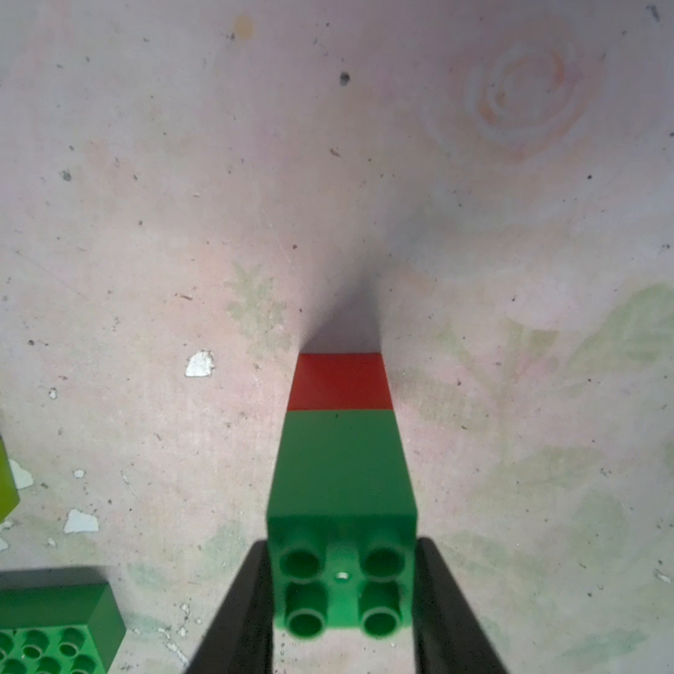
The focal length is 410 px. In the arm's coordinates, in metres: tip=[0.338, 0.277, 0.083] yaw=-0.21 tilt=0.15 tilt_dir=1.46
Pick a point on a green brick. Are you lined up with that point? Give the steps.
Green brick: at (341, 480)
Going straight down, the gripper lands at: (336, 554)
Error right in the image ≈ 0.001 m
Error up in the image ≈ 0.018 m
Image right, in the arm's axes = (cos(yaw), sin(yaw)) = (cos(-0.21), sin(-0.21)) = (0.978, -0.208)
Image up, in the arm's axes = (-sin(yaw), cos(yaw)) = (0.208, 0.978)
Move = error right * image right + error up * image up = 0.001 * (0.978, -0.208) + 0.018 * (0.208, 0.978) = (0.005, 0.017) m
Target = tip + move = (0.338, 0.277) + (0.005, 0.017) = (0.343, 0.294) m
Length of the move = sqrt(0.005^2 + 0.017^2) = 0.018 m
Lined up (within 0.02 m)? 0.018 < 0.02, so yes
